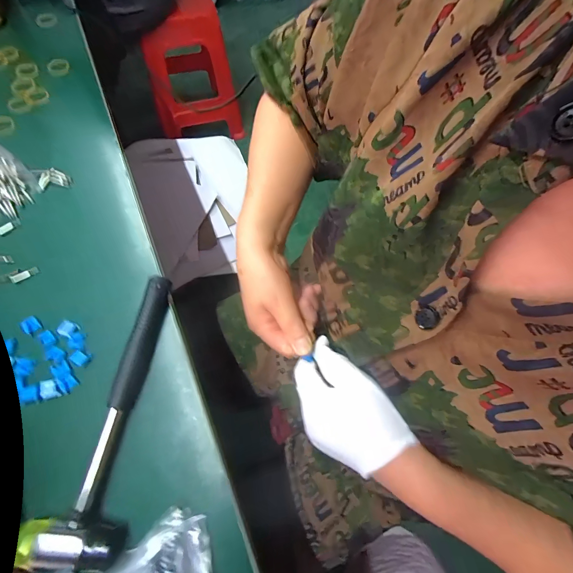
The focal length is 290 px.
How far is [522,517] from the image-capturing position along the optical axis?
213 millimetres

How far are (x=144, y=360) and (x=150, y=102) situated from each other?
54.51 inches

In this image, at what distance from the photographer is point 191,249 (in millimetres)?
836

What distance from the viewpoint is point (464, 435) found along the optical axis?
0.652 feet

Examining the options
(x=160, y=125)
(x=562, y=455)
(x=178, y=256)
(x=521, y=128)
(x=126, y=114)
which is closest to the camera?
(x=521, y=128)

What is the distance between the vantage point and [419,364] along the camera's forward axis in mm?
215

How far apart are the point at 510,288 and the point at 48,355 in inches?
15.25

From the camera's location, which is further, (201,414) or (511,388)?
(201,414)

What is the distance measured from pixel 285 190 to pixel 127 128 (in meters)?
1.30

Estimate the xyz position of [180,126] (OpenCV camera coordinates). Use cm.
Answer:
(-49.2, -74.3, 132.1)

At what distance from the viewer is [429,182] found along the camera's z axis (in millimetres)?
164

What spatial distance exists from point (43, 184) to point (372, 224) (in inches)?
16.05

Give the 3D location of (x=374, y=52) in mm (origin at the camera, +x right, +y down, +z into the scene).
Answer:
(63, -168, 205)

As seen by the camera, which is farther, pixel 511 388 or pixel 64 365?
pixel 64 365

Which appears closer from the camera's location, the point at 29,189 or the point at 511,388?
the point at 511,388

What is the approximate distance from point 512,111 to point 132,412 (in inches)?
13.69

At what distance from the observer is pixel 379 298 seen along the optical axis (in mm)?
228

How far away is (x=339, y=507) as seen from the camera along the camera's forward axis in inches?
15.52

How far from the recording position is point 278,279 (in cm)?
29.5

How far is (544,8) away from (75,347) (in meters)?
0.41

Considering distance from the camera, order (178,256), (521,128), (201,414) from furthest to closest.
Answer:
1. (178,256)
2. (201,414)
3. (521,128)

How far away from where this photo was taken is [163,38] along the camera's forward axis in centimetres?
106.3

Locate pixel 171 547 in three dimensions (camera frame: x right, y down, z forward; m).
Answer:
(-0.090, 0.204, 0.224)
